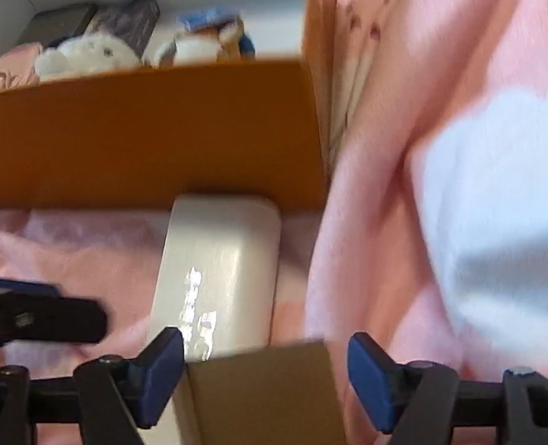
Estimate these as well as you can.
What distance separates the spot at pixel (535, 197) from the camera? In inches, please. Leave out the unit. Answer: 4.6
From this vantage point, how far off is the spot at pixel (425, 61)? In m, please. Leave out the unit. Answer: 0.184
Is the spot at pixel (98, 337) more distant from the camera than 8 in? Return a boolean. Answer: False
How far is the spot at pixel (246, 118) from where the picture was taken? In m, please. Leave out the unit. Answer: 0.189
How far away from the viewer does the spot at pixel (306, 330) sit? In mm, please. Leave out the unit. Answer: 194
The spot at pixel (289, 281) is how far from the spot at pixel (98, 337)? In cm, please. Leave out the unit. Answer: 10.7
